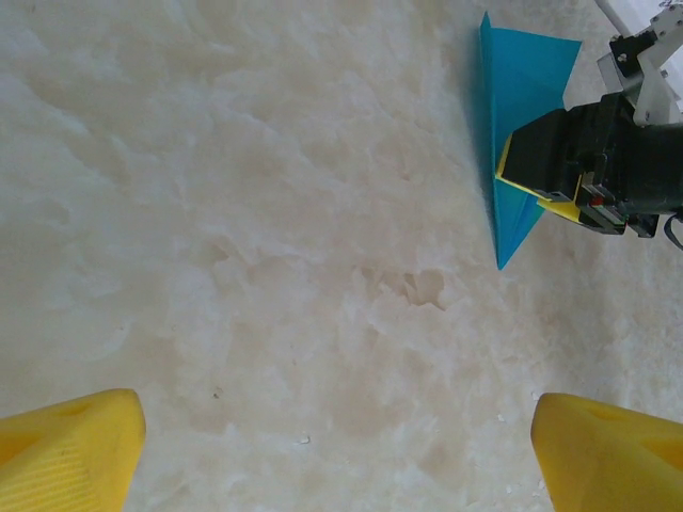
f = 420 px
| estimated depth of the plane at (x=512, y=85) | 13.2 inches |
| the spot at (x=269, y=26) or the spot at (x=475, y=205) nearer camera | the spot at (x=269, y=26) |
| Distance (the plane at (x=512, y=85), the spot at (x=639, y=158)) | 4.7 inches |
| dist the spot at (x=597, y=34) to the spot at (x=392, y=335) | 19.7 inches |
| the spot at (x=396, y=107) or the spot at (x=597, y=34) nearer camera | the spot at (x=396, y=107) |
